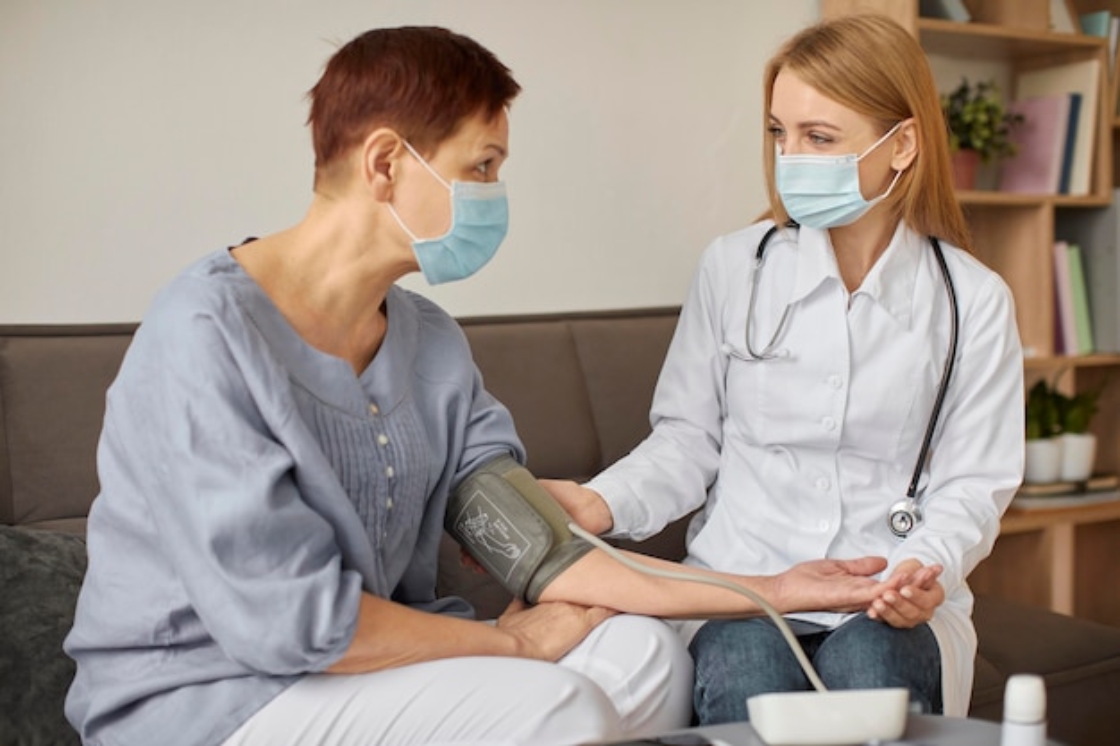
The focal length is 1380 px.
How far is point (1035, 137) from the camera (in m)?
3.293
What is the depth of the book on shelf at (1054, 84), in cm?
327.0
